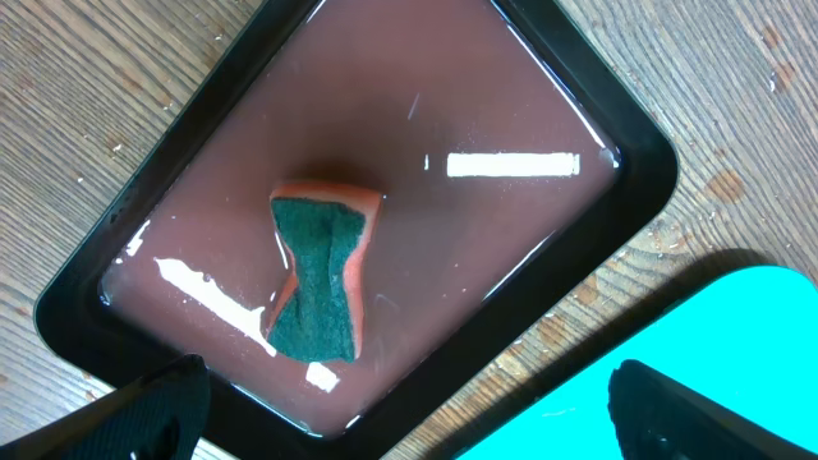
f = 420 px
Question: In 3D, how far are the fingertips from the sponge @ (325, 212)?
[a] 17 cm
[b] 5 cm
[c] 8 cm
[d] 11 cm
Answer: [d]

